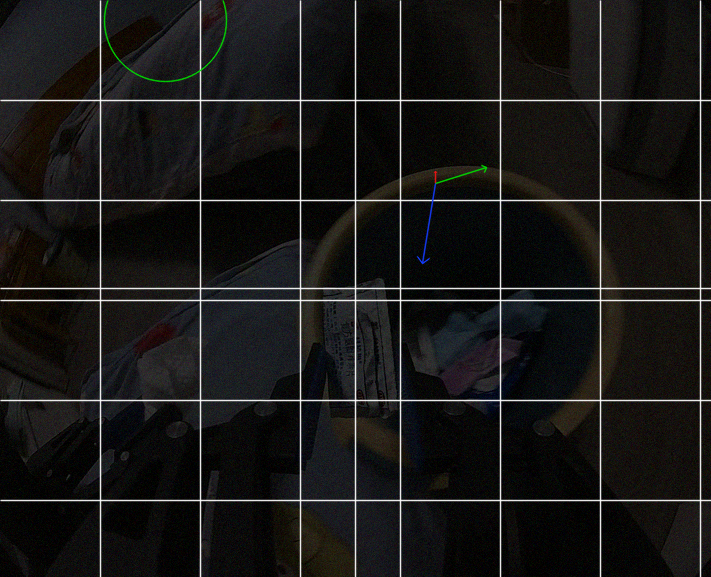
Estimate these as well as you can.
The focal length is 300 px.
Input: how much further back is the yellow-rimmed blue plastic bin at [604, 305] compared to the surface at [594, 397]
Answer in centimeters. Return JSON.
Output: {"result_cm": 2.6}
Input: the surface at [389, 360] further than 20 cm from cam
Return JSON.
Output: {"result": false}
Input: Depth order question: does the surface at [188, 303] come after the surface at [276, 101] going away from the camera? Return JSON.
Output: {"result": true}
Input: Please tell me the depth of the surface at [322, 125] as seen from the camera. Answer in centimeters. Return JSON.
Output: {"result_cm": 25.5}
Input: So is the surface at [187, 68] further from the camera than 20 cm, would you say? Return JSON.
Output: {"result": true}
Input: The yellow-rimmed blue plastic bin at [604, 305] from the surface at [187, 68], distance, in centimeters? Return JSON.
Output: {"result_cm": 58.1}
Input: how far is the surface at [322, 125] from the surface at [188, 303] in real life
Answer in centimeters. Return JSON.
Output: {"result_cm": 25.8}
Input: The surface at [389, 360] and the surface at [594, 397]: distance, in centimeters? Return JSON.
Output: {"result_cm": 15.2}
